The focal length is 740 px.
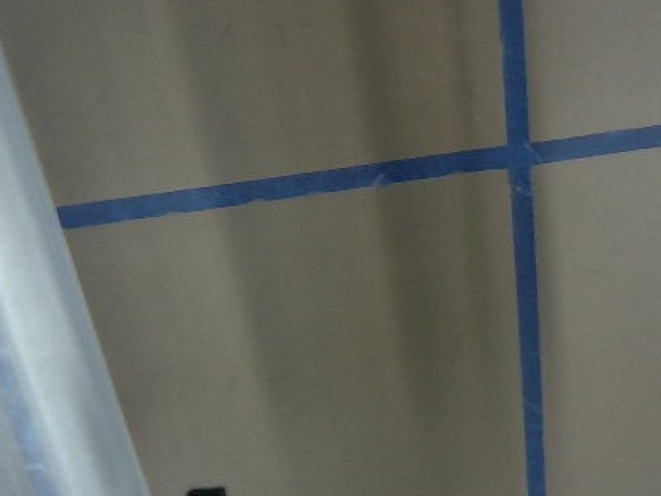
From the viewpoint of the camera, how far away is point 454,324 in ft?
1.12

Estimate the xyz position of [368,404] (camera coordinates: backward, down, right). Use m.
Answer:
(-0.356, 0.076, 0.018)

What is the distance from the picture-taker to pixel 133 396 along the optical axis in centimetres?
34.9

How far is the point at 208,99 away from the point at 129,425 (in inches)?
6.24

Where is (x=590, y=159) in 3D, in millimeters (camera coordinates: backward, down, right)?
(-317, -39, 114)

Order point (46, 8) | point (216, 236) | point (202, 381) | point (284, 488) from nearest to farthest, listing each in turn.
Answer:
point (46, 8), point (216, 236), point (202, 381), point (284, 488)

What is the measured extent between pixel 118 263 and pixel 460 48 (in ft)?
0.56

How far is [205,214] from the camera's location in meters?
0.32

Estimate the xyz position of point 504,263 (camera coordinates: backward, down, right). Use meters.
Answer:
(-0.333, 0.007, 0.080)

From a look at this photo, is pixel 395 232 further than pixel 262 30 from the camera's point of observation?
Yes

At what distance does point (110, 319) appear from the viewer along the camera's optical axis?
334 millimetres

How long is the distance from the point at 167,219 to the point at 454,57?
0.453ft

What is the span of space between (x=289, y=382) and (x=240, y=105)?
0.430 feet

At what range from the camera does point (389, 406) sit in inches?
14.06

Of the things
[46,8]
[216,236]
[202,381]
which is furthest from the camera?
[202,381]

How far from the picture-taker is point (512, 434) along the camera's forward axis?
367 mm

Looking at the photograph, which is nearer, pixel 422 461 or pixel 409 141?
pixel 409 141

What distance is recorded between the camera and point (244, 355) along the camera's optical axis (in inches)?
13.54

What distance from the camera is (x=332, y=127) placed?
30.8 centimetres

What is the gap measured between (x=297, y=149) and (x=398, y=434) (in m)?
0.15

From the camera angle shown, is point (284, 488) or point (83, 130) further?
point (284, 488)

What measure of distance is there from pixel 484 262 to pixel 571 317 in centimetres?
5.3

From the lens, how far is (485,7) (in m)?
0.29
